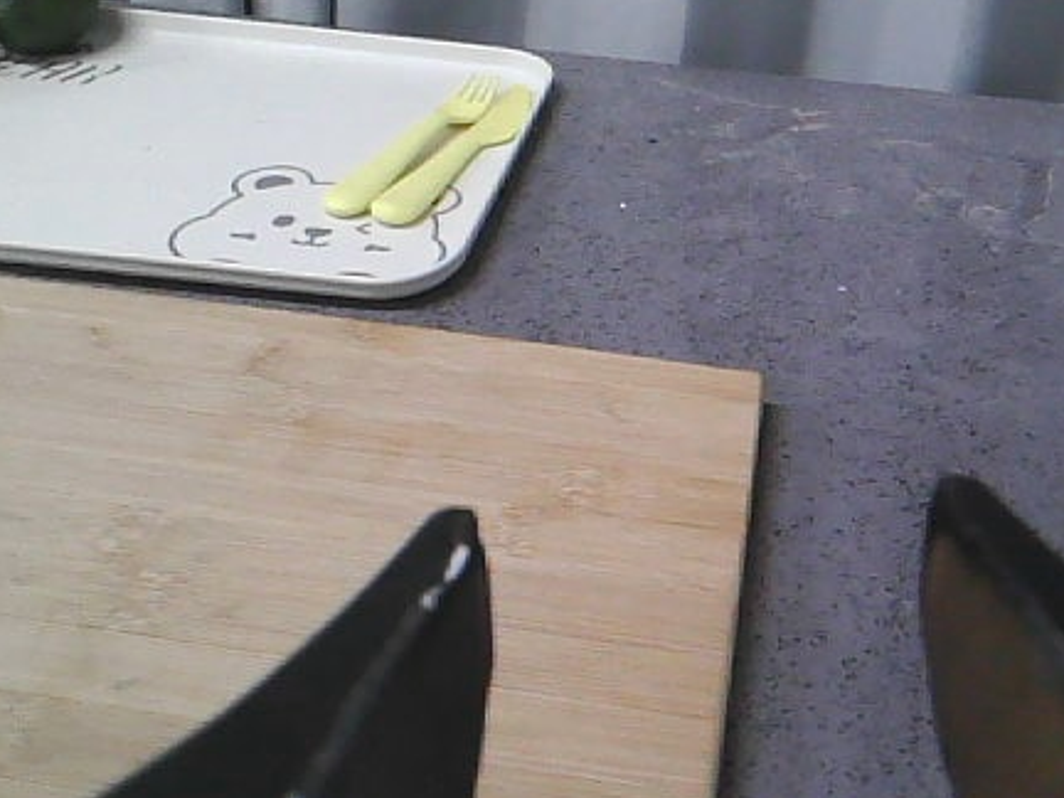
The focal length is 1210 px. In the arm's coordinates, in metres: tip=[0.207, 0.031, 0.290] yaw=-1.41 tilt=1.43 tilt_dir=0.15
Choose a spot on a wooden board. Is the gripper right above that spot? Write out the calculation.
Wooden board: at (161, 483)
Spot straight below the gripper: below the image
Offset right in the image ≈ -0.157 m
Offset up in the image ≈ 0.200 m
Image right, in the arm's axes = (cos(yaw), sin(yaw)) = (cos(-1.41), sin(-1.41)) = (0.160, -0.987)
Image up, in the arm's axes = (-sin(yaw), cos(yaw)) = (0.987, 0.160)
Move = offset right × image right + offset up × image up = -0.157 × (0.160, -0.987) + 0.200 × (0.987, 0.160) = (0.172, 0.187) m
Goal = tip + move = (0.207, 0.031) + (0.172, 0.187) = (0.379, 0.218) m
Length of the move = √(0.172² + 0.187²) = 0.254 m
Lined up (within 0.02 m)? 0.254 ≥ 0.02, so no
